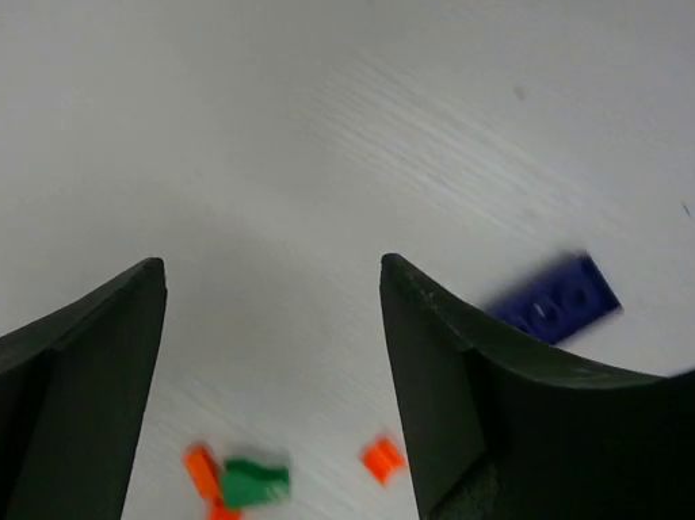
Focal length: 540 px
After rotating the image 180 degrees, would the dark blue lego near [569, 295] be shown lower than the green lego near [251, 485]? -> yes
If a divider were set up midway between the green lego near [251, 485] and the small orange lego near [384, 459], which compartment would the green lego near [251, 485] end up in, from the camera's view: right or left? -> left
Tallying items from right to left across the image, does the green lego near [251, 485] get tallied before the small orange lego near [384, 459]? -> no
